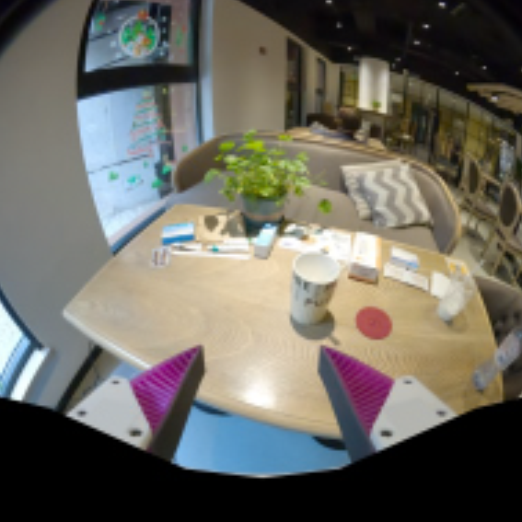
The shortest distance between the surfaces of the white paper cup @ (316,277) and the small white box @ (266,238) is 17 centimetres.
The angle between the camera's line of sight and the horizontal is 40°.
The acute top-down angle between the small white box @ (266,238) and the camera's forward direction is 16°.
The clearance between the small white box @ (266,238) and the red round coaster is 28 centimetres.
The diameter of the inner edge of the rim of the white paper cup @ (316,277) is 8 centimetres.
